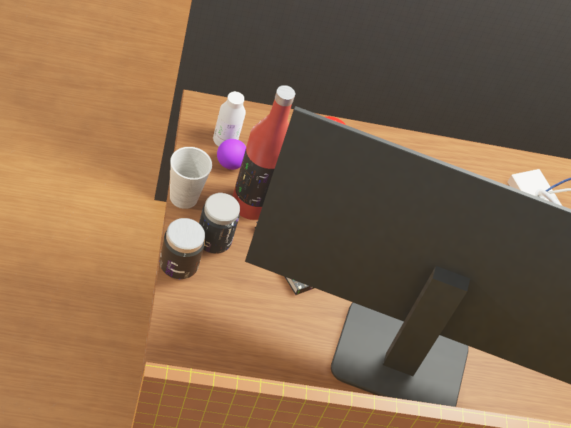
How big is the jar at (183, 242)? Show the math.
Real size ≈ 10.7 cm
Edge pixels: (174, 278), (189, 219)
Size in the image = √((189 − 174)² + (278 − 219)²) = 61 px
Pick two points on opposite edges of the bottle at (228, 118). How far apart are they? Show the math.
Real size ≈ 4.4 cm
Edge pixels: (218, 116), (242, 122)
Size in the image = √((242 − 218)² + (122 − 116)²) = 25 px
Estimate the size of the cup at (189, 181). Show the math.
Real size ≈ 11.0 cm
Edge pixels: (189, 208), (191, 147)
Size in the image = √((191 − 189)² + (208 − 147)²) = 61 px
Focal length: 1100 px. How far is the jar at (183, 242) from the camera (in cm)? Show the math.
Distance from the camera = focal length × real size / size in the image = 1100 × 10.7 / 61 = 193.0 cm
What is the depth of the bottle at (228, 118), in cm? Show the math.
Distance from the camera = focal length × real size / size in the image = 1100 × 4.4 / 25 = 193.6 cm
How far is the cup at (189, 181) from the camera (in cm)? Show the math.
Distance from the camera = focal length × real size / size in the image = 1100 × 11.0 / 61 = 198.4 cm
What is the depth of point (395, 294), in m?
1.737
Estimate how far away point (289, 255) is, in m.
1.740
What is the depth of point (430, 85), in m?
2.398
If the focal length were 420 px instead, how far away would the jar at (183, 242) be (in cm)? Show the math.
Distance from the camera = focal length × real size / size in the image = 420 × 10.7 / 61 = 73.7 cm
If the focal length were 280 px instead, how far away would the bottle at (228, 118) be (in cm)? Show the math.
Distance from the camera = focal length × real size / size in the image = 280 × 4.4 / 25 = 49.3 cm
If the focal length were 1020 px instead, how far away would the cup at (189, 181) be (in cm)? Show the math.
Distance from the camera = focal length × real size / size in the image = 1020 × 11.0 / 61 = 183.9 cm
